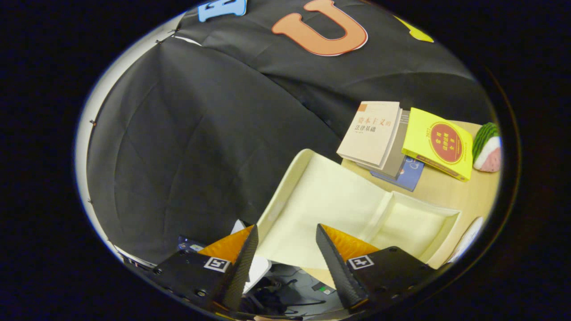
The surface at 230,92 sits 589 mm from the camera.
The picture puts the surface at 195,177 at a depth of 621 mm.
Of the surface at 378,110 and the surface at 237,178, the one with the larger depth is the surface at 237,178.
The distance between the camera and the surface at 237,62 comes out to 534 mm.
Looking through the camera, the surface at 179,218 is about 590 mm away.
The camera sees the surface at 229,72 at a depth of 545 mm.
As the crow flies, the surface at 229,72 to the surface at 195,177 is 653 mm.
